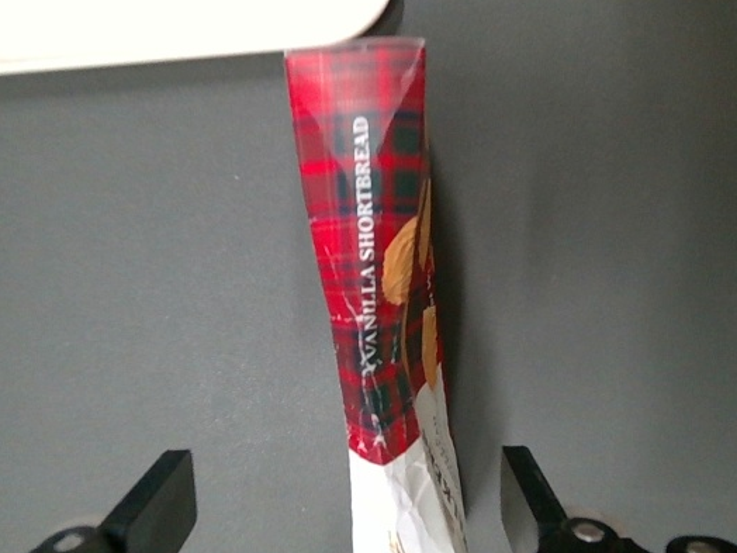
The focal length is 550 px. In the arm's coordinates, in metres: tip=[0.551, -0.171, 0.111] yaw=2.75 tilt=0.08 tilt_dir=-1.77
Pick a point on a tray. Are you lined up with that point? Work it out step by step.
Tray: at (210, 6)
Going straight down, the gripper lands at: (343, 454)
Error right in the picture ~ -0.065 m
Error up in the picture ~ 0.169 m
Picture right, in the arm's axes = (cos(yaw), sin(yaw)) = (cos(2.75), sin(2.75)) = (-0.924, 0.382)
Picture up, in the arm's axes = (-sin(yaw), cos(yaw)) = (-0.382, -0.924)
Move = error right * picture right + error up * picture up = -0.065 * (-0.924, 0.382) + 0.169 * (-0.382, -0.924) = (-0.004, -0.181) m
New position = tip + move = (0.551, -0.171) + (-0.004, -0.181) = (0.547, -0.352) m
Length of the move = sqrt((-0.004)**2 + (-0.181)**2) = 0.181 m
Lined up (within 0.02 m)? 0.181 >= 0.02, so no
